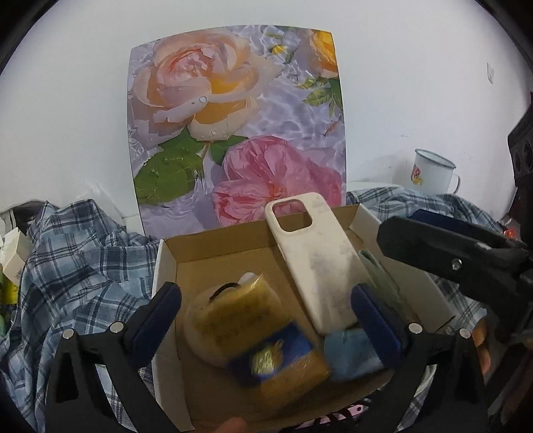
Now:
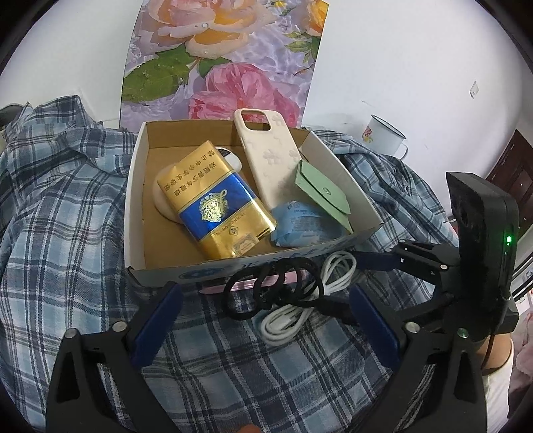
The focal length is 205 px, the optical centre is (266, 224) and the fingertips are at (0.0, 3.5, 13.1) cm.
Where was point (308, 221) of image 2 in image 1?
[369, 355]
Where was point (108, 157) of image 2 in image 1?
[132, 281]
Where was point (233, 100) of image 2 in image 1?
[261, 186]
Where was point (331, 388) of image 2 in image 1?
out of view
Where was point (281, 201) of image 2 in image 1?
[336, 323]
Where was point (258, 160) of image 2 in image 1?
[302, 273]
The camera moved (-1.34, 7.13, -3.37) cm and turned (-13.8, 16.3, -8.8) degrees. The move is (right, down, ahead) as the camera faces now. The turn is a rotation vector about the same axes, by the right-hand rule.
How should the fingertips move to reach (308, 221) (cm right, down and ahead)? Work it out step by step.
Same point in image 1: (369, 355)
Lens distortion: too large to triangulate
Depth by eye: about 17.7 cm
Right of the camera = (x - centre x) * depth / focal length = (308 - 266) * 17.7 / 205 = 3.6 cm
Down from the camera = (y - centre y) * depth / focal length = (221 - 224) * 17.7 / 205 = -0.3 cm
From the fingertips = (right, down, depth) - fingertips = (3.6, -0.3, 17.7) - (0.0, 3.5, 13.1) = (3.6, -3.8, 4.6) cm
Is that point where the fingertips would close? no
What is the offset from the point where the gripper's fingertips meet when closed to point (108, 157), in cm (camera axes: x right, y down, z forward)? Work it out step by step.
Same point in image 1: (132, 281)
Lens distortion: too large to triangulate
Depth by eye: about 17.0 cm
Right of the camera: about -17.8 cm
Down from the camera: about -7.6 cm
From the fingertips = (right, down, depth) - fingertips = (-17.8, -7.6, 17.0) - (0.0, 3.5, 13.1) = (-17.8, -11.1, 3.9) cm
Is that point where the fingertips would close? no
